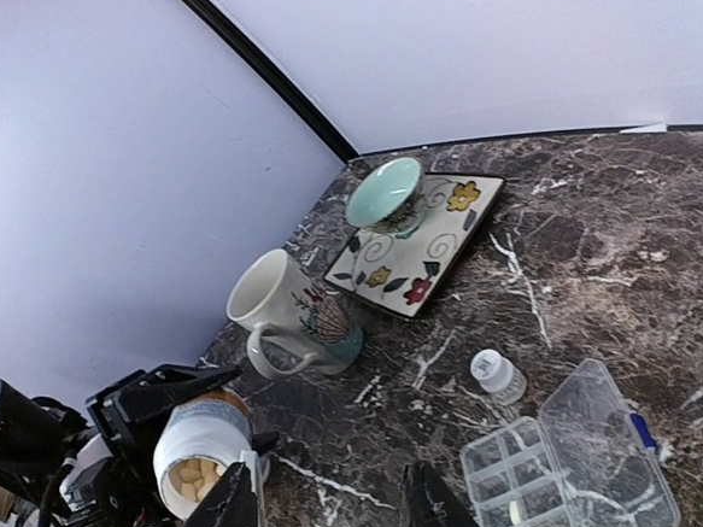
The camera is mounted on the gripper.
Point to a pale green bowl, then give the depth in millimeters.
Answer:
x=384, y=191, 557 mm
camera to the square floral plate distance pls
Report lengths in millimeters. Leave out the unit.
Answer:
505
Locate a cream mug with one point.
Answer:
x=285, y=312
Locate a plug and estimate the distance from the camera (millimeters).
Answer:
plug not visible
